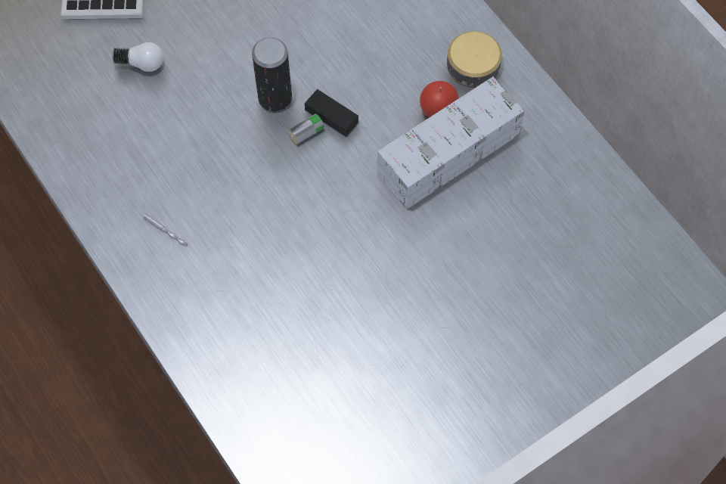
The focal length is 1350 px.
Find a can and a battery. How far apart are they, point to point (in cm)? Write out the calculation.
Can: at (473, 58), depth ~ 210.1 cm
Battery: at (305, 128), depth ~ 206.0 cm
Gap across the image ~ 28.3 cm
Depth gap = 210.1 - 206.0 = 4.1 cm
Total distance = sqrt(gap across the image**2 + depth gap**2) = sqrt(28.3**2 + 4.1**2) = 28.6 cm
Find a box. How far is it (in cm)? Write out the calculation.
Pixel: (449, 142)
Opposite edges: (385, 184), (514, 99)
Size in the image = sqrt((514 - 385)**2 + (184 - 99)**2) = 154 px
Actual size ~ 23.0 cm
Depth = focal length * actual size / size in the image = 1350 * 23.0 / 154 = 201.6 cm
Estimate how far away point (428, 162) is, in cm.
198.1
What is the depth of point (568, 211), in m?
2.027
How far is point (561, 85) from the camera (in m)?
2.515
